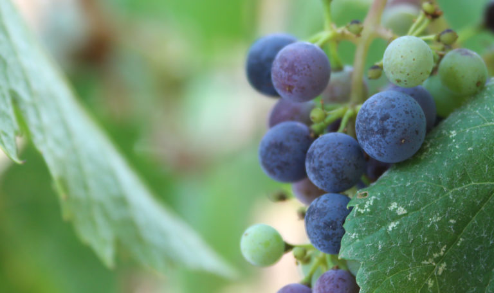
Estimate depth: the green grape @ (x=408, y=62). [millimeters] 158mm from the camera.
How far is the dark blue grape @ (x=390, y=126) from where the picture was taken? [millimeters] Close to 155mm.
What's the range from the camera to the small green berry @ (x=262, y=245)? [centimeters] I'd estimate 16.9cm.
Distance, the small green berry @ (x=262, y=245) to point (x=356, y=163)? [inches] Somewhere around 1.0in.
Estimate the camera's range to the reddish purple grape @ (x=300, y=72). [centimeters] Roughly 16.9cm from the viewpoint.
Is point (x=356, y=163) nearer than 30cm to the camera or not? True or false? True
